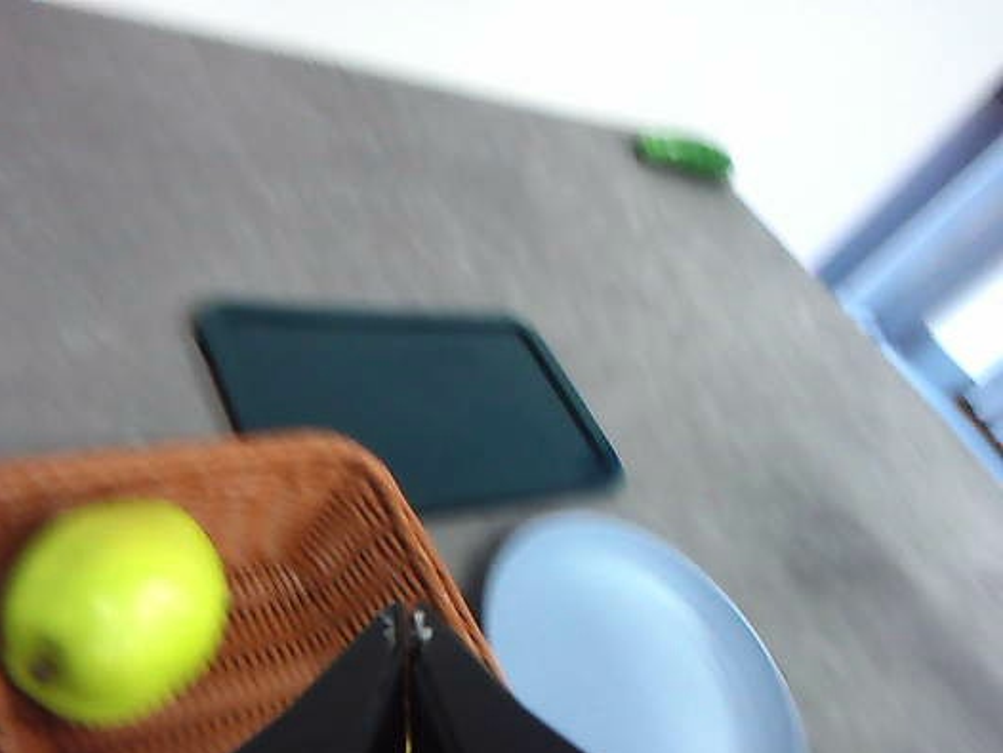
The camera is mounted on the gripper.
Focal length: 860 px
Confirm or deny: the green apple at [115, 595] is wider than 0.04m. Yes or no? yes
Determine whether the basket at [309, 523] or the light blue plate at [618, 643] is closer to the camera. the basket
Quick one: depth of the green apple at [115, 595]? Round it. about 0.28m
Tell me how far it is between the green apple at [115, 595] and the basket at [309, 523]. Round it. about 0.14m
